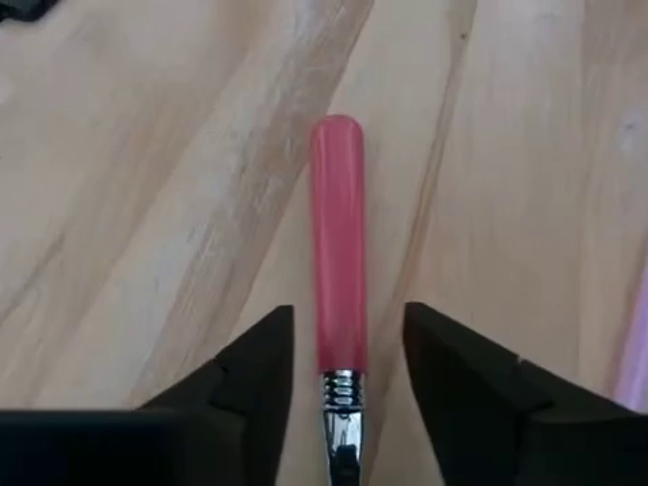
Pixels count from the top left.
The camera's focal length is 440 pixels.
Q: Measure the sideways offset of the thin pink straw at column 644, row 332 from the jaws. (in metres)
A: right: 0.082 metres
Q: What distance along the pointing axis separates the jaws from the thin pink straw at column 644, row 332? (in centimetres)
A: around 0.6 centimetres
